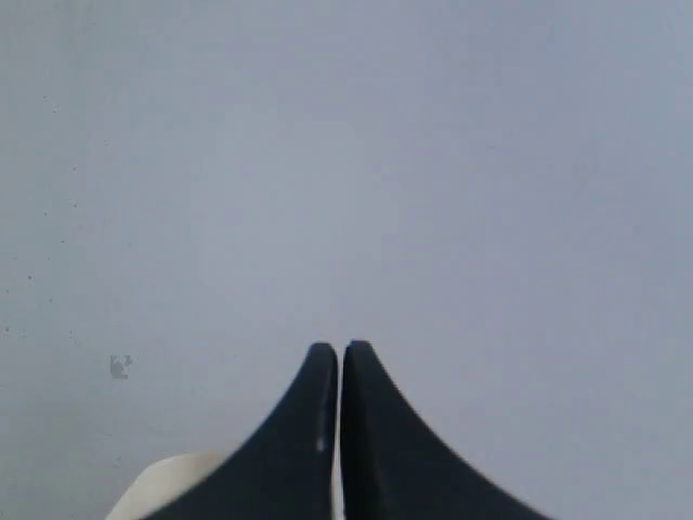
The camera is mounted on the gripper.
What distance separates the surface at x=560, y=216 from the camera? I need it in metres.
0.610 m
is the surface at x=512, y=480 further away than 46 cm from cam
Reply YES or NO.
YES
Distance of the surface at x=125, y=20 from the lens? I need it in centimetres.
62.4 cm
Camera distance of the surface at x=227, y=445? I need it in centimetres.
65.1 cm
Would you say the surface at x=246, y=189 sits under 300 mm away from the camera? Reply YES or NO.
NO
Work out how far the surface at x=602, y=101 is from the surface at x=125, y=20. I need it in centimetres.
55.0 cm
